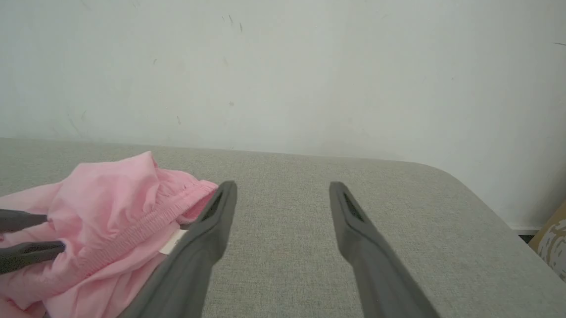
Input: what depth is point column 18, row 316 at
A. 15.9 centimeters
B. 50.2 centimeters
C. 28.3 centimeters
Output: A.
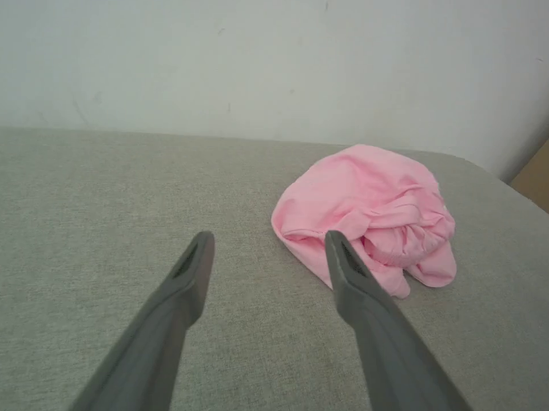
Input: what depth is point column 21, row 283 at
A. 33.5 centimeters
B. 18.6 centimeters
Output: B.
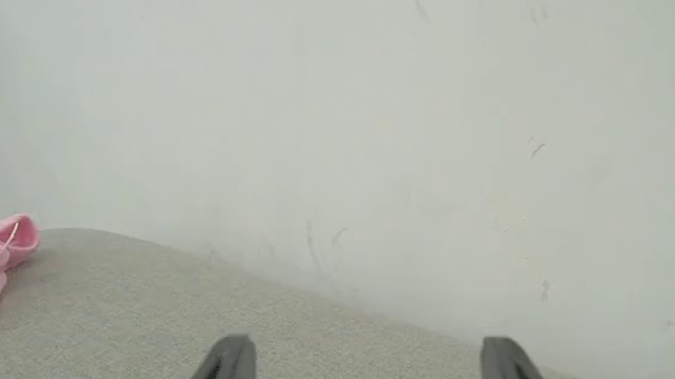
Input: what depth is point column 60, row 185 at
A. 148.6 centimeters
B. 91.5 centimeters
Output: B.
